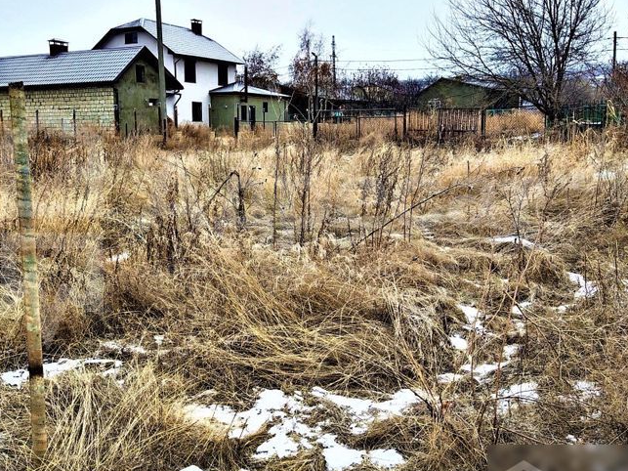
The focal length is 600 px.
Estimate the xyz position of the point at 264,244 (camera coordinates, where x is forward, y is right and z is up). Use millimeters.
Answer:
(4766, -401, -74)

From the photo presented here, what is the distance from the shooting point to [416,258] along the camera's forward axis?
457cm

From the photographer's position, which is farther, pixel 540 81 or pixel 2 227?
pixel 540 81

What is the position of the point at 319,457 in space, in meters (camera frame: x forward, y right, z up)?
(2.32, 0.02, -0.86)

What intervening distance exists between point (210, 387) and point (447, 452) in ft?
3.78

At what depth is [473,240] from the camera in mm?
5413

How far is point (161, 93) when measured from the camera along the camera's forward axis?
21979mm

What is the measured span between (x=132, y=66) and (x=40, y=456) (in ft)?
82.4

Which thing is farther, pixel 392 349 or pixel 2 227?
pixel 2 227

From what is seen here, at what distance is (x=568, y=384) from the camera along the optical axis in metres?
2.80

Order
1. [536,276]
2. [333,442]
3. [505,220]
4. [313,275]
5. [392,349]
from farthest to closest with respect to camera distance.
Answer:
[505,220] → [536,276] → [313,275] → [392,349] → [333,442]

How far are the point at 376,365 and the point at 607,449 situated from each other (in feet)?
3.51

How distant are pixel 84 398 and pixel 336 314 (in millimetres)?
1461

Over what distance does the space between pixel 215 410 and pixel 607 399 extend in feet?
5.47

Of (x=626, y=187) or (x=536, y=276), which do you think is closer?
(x=536, y=276)

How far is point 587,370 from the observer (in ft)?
9.72

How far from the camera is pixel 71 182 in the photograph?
572 centimetres

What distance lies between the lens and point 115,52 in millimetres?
25277

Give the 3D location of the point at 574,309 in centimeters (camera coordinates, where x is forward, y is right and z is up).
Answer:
(381, 160, -45)

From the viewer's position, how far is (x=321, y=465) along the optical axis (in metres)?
2.29

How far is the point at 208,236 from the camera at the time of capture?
14.2 feet

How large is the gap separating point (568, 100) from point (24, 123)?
21556 millimetres

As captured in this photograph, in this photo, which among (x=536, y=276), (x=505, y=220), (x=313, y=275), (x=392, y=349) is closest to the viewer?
(x=392, y=349)
